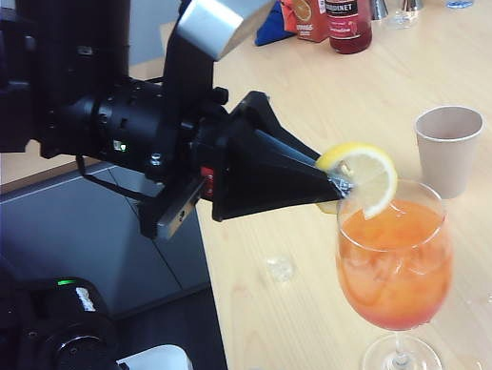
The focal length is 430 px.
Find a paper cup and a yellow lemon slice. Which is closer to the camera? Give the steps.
Paper cup: pixel (447, 130), depth ~ 53.3 cm
Yellow lemon slice: pixel (364, 164), depth ~ 26.1 cm
Depths: 26.1 < 53.3
Closer to the camera: yellow lemon slice
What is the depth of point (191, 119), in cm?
24.7
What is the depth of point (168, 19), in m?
1.28
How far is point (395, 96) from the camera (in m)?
0.74
